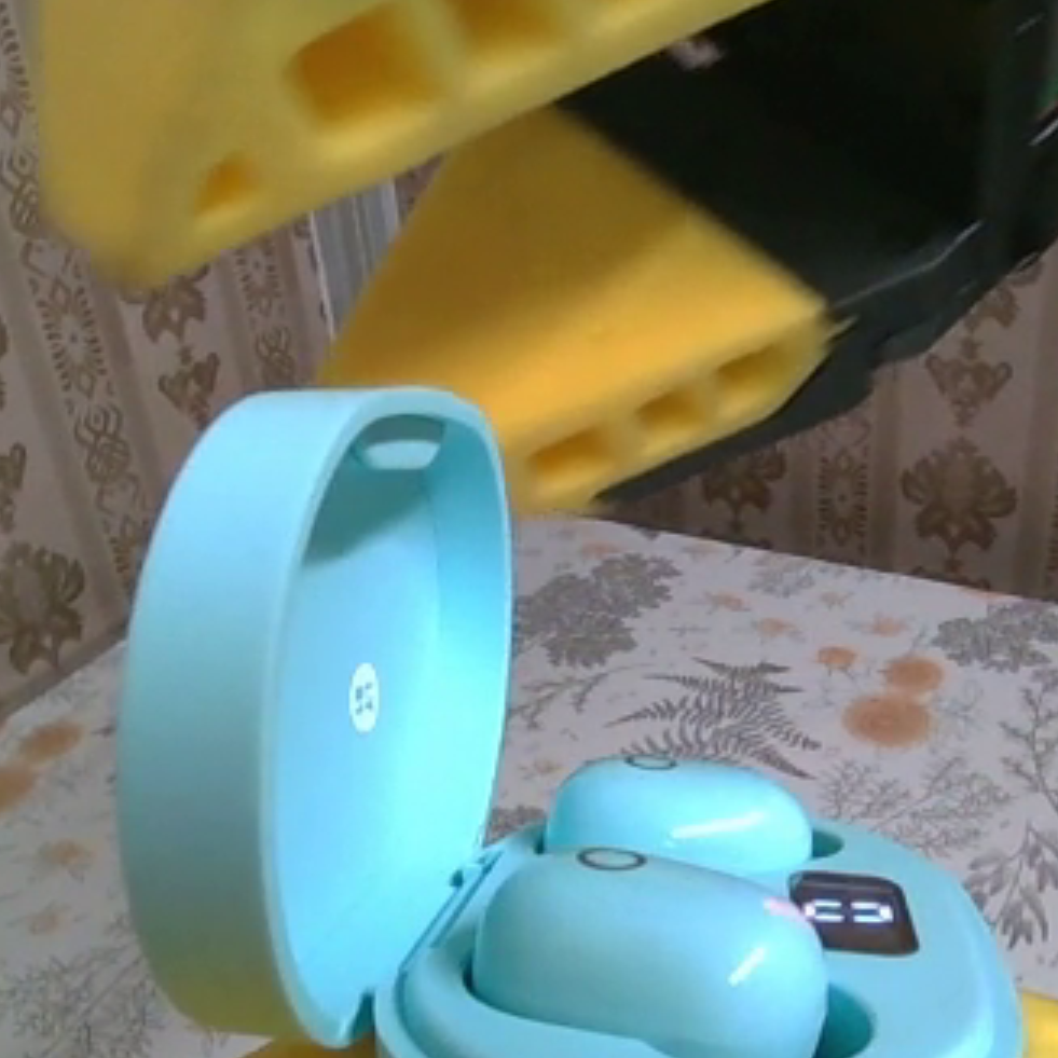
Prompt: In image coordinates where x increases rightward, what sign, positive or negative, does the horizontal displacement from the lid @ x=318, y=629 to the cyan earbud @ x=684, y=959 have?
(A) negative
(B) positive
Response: (B)

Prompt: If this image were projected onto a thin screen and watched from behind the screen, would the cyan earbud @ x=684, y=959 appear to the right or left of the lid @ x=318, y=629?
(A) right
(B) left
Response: (B)

